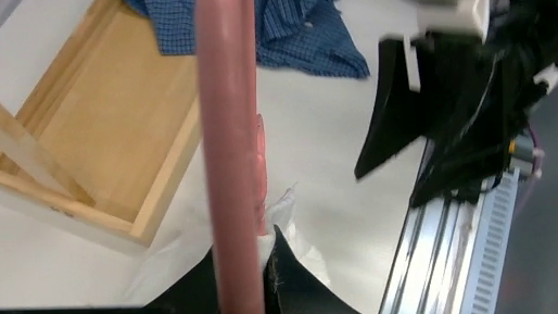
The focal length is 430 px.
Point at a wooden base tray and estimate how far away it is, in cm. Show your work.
Position in the image: (114, 110)
Edge pixels: (44, 75), (185, 170)
Size in pixels = sqrt((185 - 44)**2 + (170 - 75)**2) = 170 px
Real size ~ 24.8 cm
Distance from the camera = focal length * real size / size in pixels = 430 * 24.8 / 170 = 62.7 cm
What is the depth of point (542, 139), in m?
0.603
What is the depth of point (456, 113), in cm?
30.3
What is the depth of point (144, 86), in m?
0.646
